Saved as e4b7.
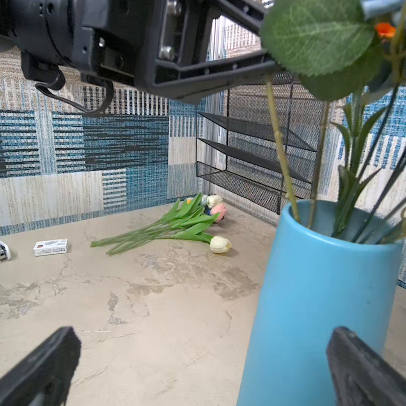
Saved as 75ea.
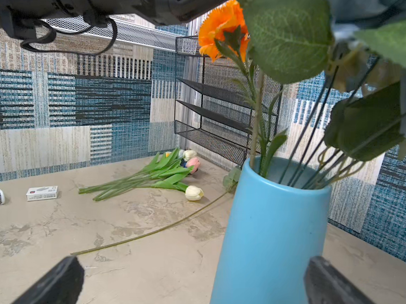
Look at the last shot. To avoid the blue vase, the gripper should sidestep left.
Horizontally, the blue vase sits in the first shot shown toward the right.
